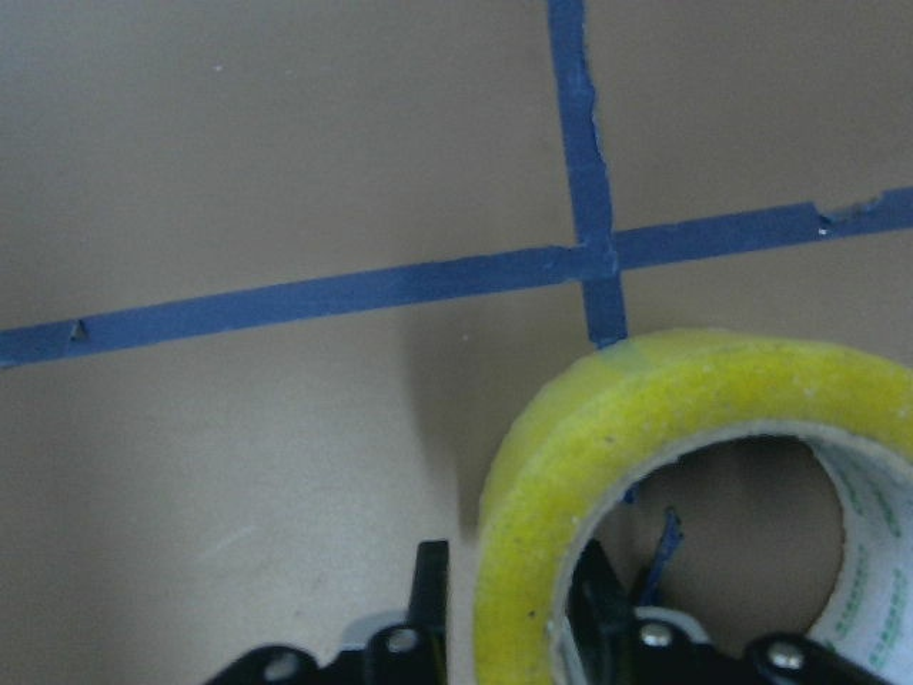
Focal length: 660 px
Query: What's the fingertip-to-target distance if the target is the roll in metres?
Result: It measures 0.069 m.
